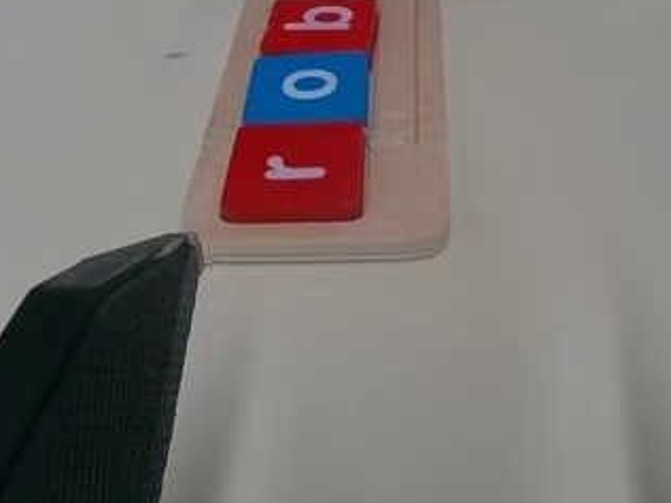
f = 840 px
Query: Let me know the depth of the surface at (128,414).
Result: The estimated depth of the surface at (128,414) from the camera is 8.3 centimeters.
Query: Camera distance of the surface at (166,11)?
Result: In this image, the depth of the surface at (166,11) is roughly 27.1 centimeters.
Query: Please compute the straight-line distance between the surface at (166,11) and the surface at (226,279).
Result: The surface at (166,11) and the surface at (226,279) sit about 12.1 centimeters from each other.
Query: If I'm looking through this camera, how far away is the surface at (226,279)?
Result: The surface at (226,279) sits 18.8 centimeters from the camera.
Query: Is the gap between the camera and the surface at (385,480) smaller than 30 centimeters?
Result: Yes.
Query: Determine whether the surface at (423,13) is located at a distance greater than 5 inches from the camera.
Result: Yes.
